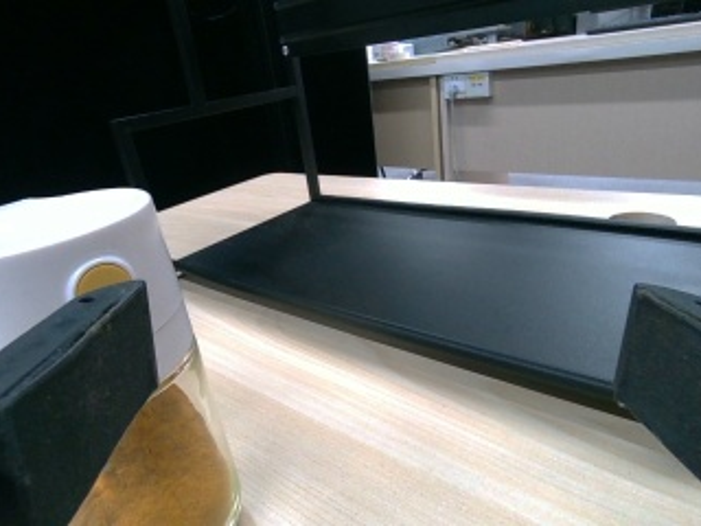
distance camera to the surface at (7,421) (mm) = 53
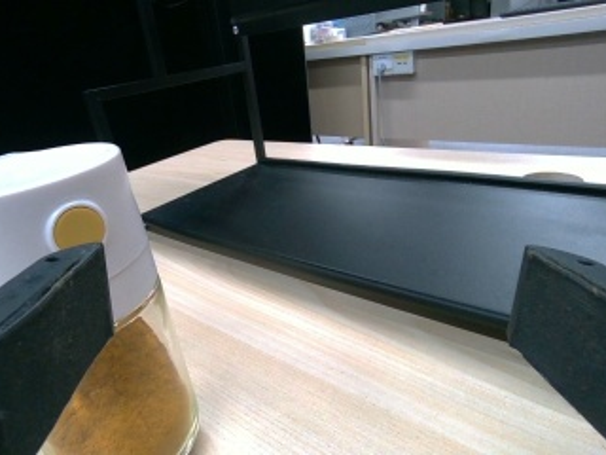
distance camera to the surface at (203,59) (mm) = 1661
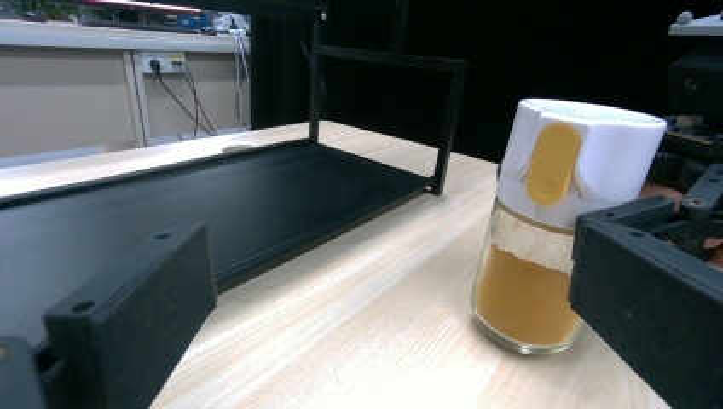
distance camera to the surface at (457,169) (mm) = 497
